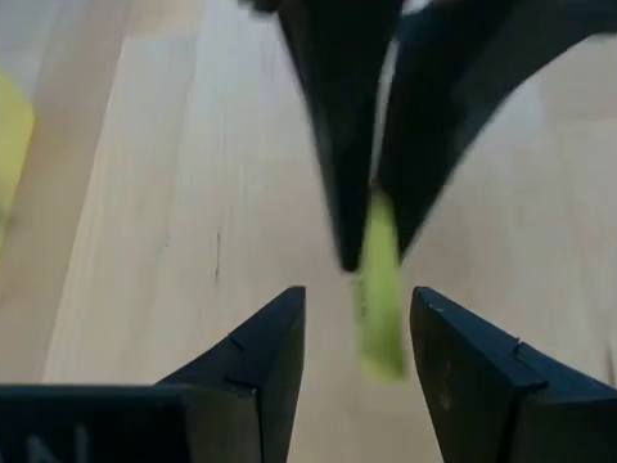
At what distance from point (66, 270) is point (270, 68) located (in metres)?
0.152

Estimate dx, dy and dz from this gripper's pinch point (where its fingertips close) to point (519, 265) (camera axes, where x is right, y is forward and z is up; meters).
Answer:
(0.081, 0.073, 0.005)

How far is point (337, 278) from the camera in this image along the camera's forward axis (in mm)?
191

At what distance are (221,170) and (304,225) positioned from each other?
5.5cm

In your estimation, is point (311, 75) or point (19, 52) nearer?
point (311, 75)

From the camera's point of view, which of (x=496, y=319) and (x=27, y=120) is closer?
(x=496, y=319)

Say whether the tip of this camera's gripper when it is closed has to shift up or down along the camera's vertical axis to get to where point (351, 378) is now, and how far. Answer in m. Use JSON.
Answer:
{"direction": "down", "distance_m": 0.042}

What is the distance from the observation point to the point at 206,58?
0.249 meters

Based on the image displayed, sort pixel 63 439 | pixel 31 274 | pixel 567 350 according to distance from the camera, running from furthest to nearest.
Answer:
pixel 31 274, pixel 567 350, pixel 63 439

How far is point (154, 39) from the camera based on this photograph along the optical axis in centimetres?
25.9

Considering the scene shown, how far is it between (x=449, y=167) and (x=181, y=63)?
19.8cm

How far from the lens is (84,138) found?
238mm

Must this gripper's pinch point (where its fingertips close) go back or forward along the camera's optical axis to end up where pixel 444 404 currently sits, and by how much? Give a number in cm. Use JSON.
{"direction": "back", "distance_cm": 2.7}

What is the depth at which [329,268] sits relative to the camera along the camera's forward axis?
19.3cm

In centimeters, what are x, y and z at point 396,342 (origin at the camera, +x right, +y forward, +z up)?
(2.4, 11.1, -3.0)

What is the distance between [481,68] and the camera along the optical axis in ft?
0.296

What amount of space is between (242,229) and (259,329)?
0.130 metres

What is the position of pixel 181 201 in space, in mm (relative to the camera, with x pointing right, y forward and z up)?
(-64, 215, 15)

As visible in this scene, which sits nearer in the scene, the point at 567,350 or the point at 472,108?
the point at 472,108

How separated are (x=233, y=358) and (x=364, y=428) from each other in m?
0.120

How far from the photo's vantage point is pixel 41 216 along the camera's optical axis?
0.222m

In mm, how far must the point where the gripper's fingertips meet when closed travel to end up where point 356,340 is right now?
76

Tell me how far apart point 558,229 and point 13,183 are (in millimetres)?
276

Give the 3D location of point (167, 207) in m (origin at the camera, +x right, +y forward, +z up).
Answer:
(-0.071, 0.215, 0.012)

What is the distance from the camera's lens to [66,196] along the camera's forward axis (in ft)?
0.739

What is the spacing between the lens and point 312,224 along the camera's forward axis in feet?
0.661

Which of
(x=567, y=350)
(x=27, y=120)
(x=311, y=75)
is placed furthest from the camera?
(x=27, y=120)
